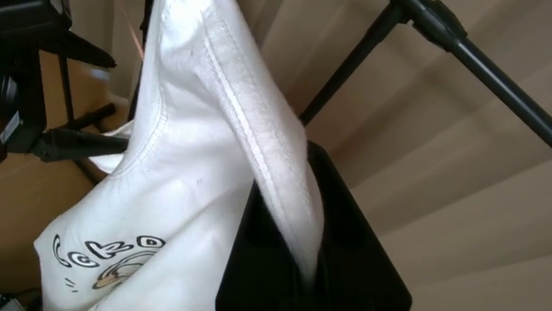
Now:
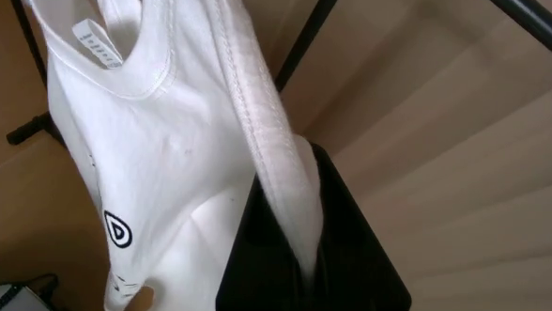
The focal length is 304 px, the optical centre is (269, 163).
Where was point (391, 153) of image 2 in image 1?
[390, 204]
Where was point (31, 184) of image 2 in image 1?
[37, 195]
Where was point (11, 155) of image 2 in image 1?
[23, 165]
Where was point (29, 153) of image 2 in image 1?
[40, 165]
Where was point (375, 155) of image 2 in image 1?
[374, 204]
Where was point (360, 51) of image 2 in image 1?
[367, 106]
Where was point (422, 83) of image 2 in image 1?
[424, 142]
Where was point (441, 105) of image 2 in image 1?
[440, 165]
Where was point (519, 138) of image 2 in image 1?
[513, 204]
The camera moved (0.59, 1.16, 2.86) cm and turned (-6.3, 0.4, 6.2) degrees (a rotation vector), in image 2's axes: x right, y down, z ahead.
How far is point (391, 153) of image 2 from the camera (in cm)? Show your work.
Same point in image 1: (390, 204)
Lens distortion: small
Without the rotation = (390, 204) rotated by (6.3, -0.4, -6.2) degrees = (389, 157)
Disparity in y = 157 - 153 = 4 px, too small to triangulate
Estimated depth ≈ 78.9 cm
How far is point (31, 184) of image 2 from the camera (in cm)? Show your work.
Same point in image 1: (37, 195)
Lens distortion: small
Without the rotation = (37, 195) rotated by (6.3, -0.4, -6.2) degrees = (39, 186)
Disparity in x = 39 - 31 = 8 px, too small to triangulate
Estimated depth ≈ 104.5 cm
